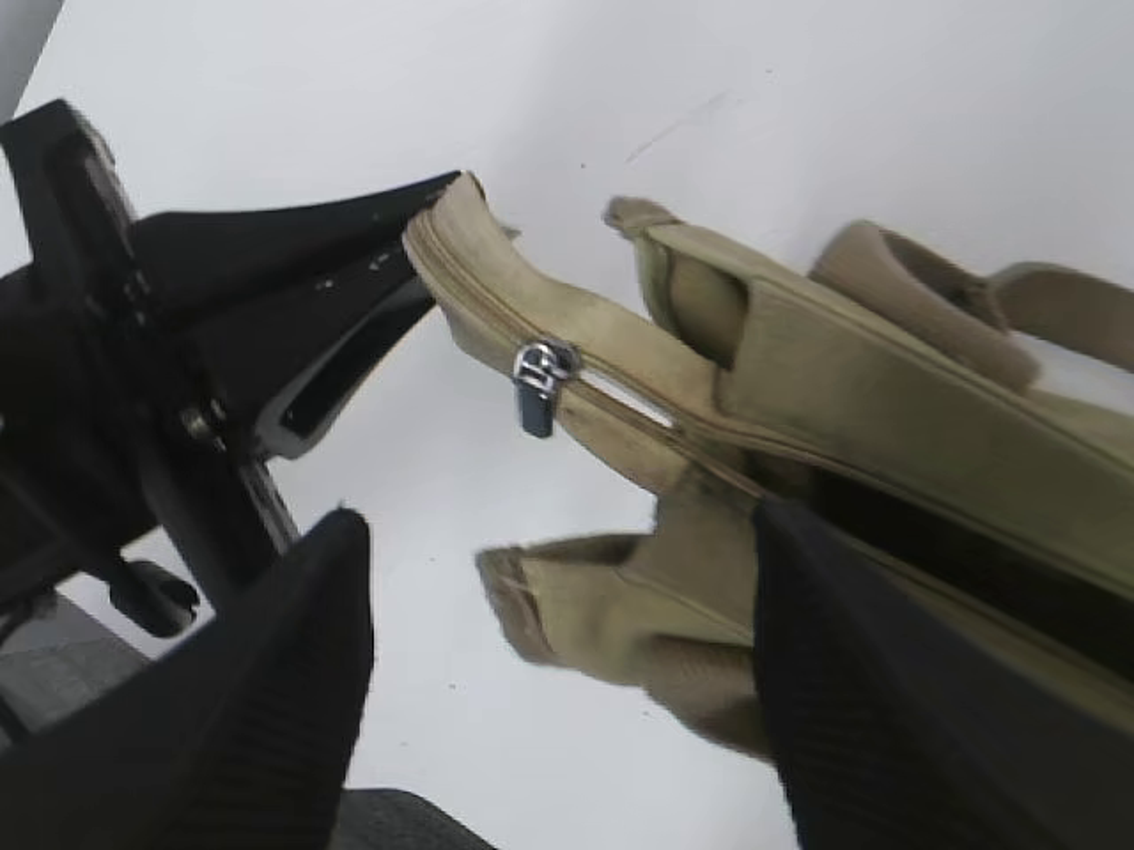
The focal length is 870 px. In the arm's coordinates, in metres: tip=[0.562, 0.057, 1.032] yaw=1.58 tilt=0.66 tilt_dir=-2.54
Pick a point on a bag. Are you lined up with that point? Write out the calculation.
Bag: at (863, 390)
Going straight down, the gripper lands at: (792, 514)
Offset right in the image ≈ 0.038 m
Offset up in the image ≈ 0.029 m
Image right, in the arm's axes = (cos(yaw), sin(yaw)) = (cos(1.58), sin(1.58)) = (-0.009, 1.000)
Image up, in the arm's axes = (-sin(yaw), cos(yaw)) = (-1.000, -0.009)
Move = offset right × image right + offset up × image up = 0.038 × (-0.009, 1.000) + 0.029 × (-1.000, -0.009) = (-0.029, 0.038) m
New position = tip + move = (0.562, 0.057) + (-0.029, 0.038) = (0.533, 0.095) m
Length of the move = √((-0.029)² + 0.038²) = 0.048 m
Lined up (within 0.02 m)? 0.048 ≥ 0.02, so no
